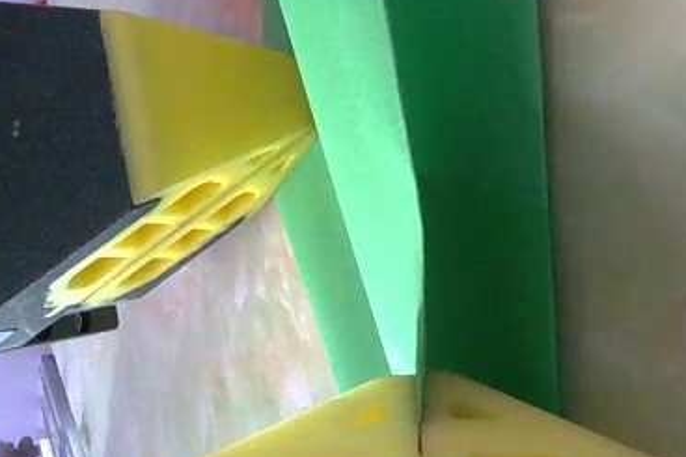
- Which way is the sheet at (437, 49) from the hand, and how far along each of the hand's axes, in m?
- Right 0.002m; up 0.042m; forward 0.018m
